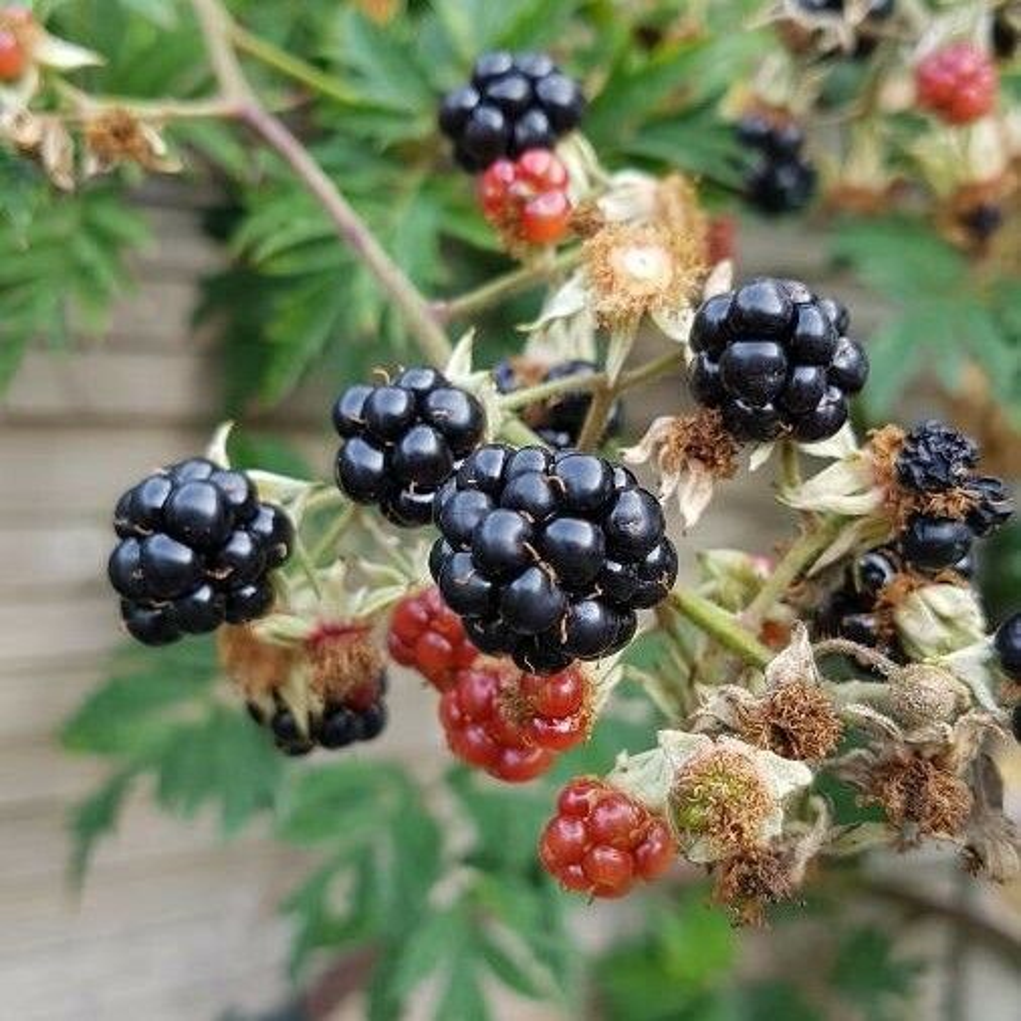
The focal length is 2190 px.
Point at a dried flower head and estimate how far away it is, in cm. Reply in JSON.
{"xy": [727, 793], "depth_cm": 21.0}
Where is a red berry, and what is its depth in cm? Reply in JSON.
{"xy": [604, 840], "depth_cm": 21.8}
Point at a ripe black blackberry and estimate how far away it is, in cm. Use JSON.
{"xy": [549, 553], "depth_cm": 20.2}
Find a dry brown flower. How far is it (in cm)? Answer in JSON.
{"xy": [640, 271], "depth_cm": 24.1}
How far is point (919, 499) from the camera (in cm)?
22.4
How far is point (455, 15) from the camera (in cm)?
31.5
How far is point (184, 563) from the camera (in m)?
0.226
